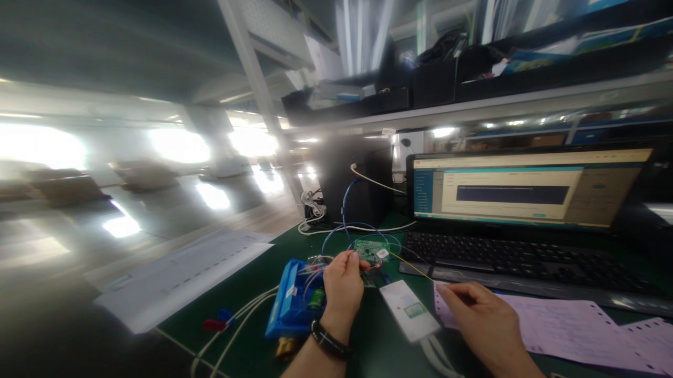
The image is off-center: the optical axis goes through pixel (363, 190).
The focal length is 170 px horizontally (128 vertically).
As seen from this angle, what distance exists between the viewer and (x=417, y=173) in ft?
1.540

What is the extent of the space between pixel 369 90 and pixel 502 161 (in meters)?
0.370

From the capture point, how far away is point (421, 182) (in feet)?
1.558

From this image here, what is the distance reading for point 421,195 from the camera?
19.32 inches

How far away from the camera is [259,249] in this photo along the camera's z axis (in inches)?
21.71

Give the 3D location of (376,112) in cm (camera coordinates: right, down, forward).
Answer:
(3.0, -24.8, 39.8)

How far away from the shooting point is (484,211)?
0.446m

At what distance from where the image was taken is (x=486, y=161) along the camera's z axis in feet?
1.297

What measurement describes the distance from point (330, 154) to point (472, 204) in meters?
0.443

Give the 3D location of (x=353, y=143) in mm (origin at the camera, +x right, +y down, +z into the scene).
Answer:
(-30, -173, 465)

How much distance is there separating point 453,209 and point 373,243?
291 millimetres

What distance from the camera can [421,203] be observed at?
1.645 ft

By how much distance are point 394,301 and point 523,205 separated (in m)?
0.414

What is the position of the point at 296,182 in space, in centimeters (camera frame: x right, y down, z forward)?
(-24.2, -3.6, 59.6)

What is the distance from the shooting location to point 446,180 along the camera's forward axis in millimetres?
448

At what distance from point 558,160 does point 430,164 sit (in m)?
0.247

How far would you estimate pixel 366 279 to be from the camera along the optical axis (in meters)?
0.314

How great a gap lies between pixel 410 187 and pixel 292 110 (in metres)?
0.435
